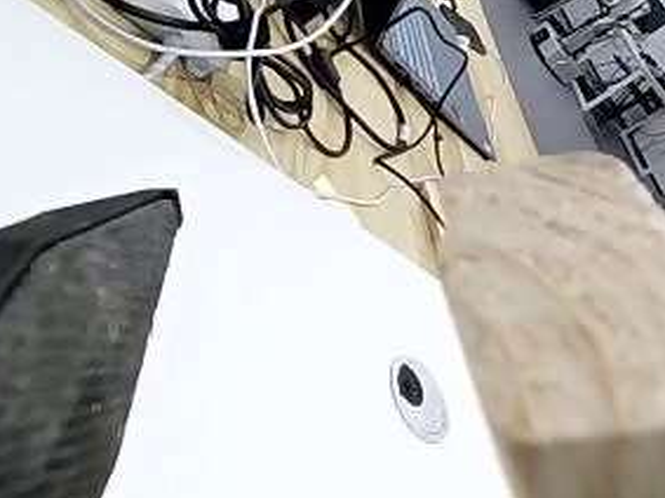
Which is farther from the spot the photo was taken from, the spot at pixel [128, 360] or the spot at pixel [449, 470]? spot at pixel [449, 470]
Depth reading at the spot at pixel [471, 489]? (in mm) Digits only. 465
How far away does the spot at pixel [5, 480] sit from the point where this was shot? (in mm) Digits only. 68
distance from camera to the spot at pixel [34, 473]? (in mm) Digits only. 71
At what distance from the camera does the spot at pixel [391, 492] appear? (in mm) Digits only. 408
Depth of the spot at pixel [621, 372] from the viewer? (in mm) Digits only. 56
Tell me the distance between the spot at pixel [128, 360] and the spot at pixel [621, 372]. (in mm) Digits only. 58
